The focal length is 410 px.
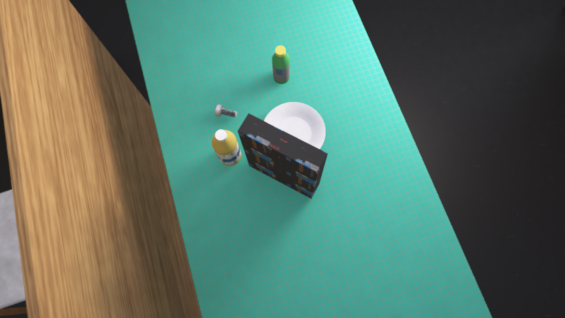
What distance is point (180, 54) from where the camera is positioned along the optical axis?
1380 mm

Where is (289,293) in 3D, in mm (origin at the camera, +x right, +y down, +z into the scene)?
(18, 375, 1147)

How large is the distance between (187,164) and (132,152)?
0.430m

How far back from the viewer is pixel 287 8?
1427 millimetres

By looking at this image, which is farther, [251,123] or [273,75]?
[273,75]

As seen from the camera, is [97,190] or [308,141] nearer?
[97,190]

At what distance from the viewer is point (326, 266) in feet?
3.829

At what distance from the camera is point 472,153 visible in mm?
2140

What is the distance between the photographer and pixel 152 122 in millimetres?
2116

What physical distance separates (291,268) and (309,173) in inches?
12.98

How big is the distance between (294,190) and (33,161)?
67.8 cm

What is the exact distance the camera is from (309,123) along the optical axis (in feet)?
4.238

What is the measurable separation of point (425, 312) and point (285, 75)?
798 millimetres

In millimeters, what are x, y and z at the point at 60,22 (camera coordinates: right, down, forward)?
(-673, -414, 1249)

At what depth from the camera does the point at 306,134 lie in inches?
50.50

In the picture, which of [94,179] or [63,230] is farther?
[94,179]

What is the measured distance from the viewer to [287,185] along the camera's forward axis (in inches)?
48.09
